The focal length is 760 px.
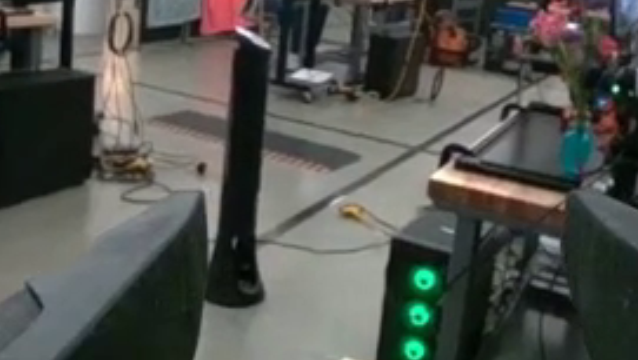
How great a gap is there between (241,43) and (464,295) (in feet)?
3.985

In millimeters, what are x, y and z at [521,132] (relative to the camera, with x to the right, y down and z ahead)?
(606, -145, 2275)

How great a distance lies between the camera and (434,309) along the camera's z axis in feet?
7.380

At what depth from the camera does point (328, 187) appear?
4.225 metres

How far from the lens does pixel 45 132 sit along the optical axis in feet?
11.683

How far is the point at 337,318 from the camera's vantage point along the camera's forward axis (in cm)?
292.0

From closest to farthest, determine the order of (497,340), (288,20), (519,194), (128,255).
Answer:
(128,255) < (519,194) < (497,340) < (288,20)

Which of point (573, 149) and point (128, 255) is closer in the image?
point (128, 255)

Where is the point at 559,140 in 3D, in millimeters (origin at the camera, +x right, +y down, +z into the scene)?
(701, -120, 2218)

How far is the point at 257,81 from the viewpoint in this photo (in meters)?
2.712

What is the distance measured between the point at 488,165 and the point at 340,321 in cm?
121.0

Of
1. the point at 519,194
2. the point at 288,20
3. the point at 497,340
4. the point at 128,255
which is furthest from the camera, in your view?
the point at 288,20

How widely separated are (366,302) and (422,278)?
80.5cm

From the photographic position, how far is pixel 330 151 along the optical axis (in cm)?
482.6

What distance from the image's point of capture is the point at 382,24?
5.892 metres

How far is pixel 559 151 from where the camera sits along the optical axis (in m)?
2.083

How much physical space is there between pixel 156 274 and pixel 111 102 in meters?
4.711

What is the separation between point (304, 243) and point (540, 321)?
1.141m

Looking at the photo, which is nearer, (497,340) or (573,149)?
(573,149)

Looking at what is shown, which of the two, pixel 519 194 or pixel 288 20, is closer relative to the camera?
pixel 519 194

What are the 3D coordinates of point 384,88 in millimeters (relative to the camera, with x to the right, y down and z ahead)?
(527, -740, 6033)

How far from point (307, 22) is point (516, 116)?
360.0cm

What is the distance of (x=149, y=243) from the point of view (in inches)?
3.39
